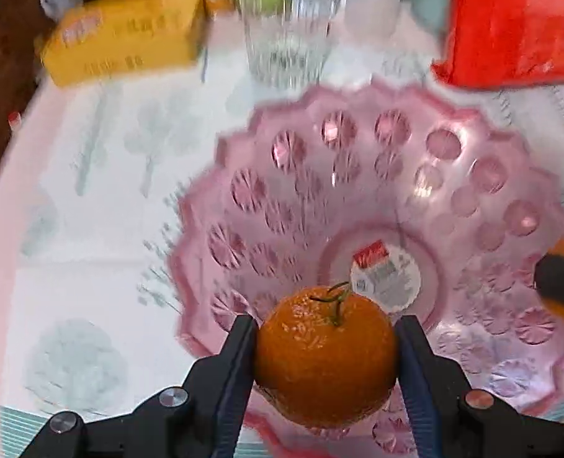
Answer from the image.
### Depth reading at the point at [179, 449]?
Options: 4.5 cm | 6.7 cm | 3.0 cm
6.7 cm

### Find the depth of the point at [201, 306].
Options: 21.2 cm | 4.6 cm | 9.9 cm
21.2 cm

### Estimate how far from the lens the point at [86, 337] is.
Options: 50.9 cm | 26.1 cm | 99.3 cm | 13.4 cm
26.1 cm

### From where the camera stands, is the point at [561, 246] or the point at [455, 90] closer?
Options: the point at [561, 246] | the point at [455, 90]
the point at [561, 246]

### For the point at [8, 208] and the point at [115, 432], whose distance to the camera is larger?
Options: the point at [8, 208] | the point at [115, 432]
the point at [8, 208]

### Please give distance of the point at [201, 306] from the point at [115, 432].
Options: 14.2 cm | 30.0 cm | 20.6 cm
14.2 cm

